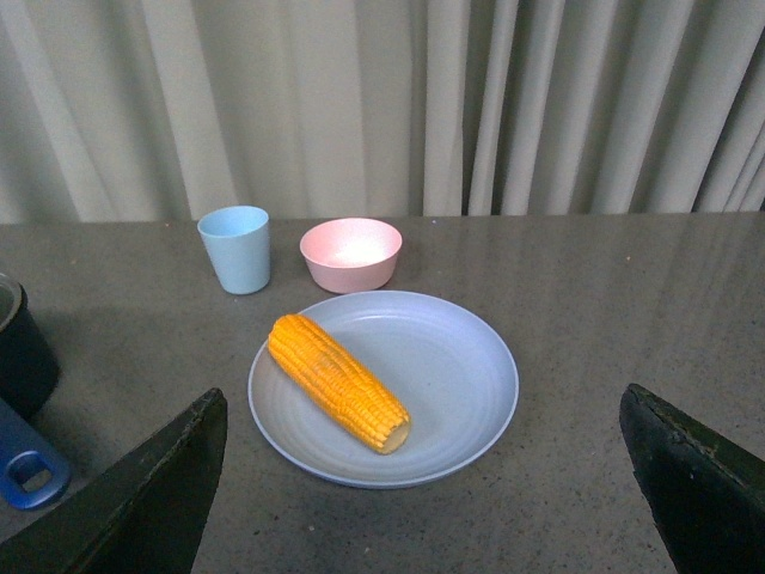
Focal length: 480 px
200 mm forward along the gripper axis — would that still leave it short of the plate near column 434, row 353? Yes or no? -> yes
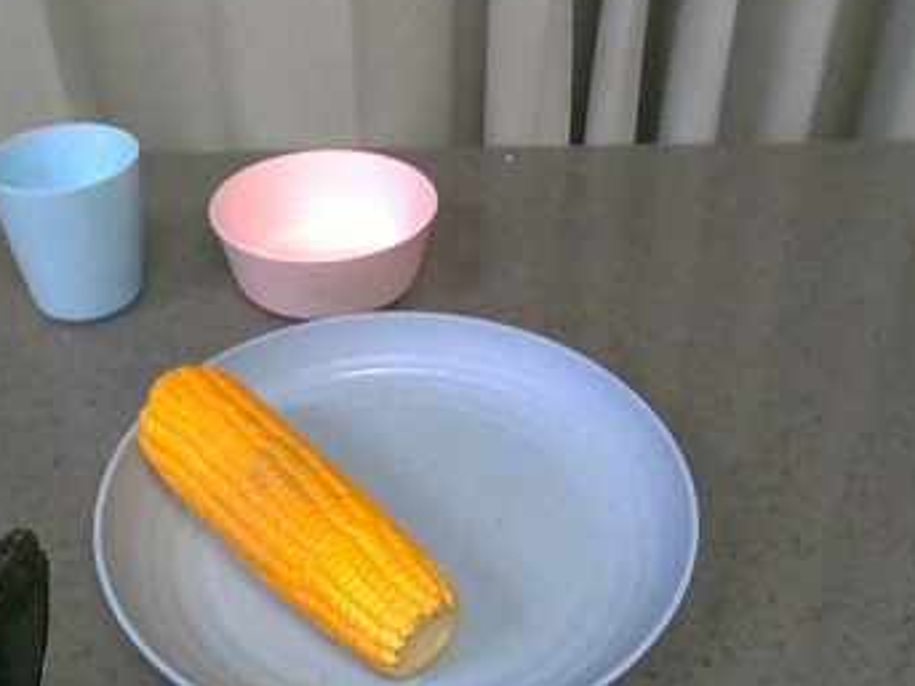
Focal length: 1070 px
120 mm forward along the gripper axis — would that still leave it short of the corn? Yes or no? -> yes
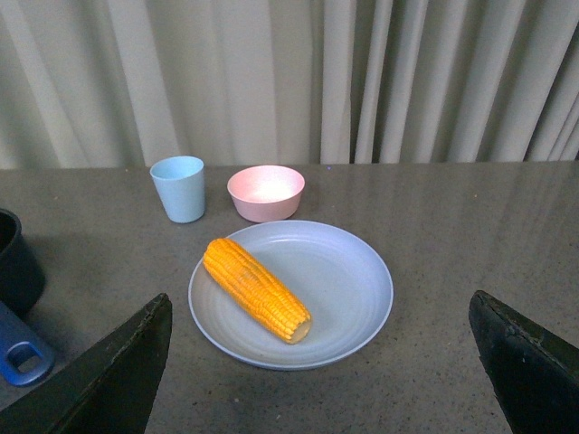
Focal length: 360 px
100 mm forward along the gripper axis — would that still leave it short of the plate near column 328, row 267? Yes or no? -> yes
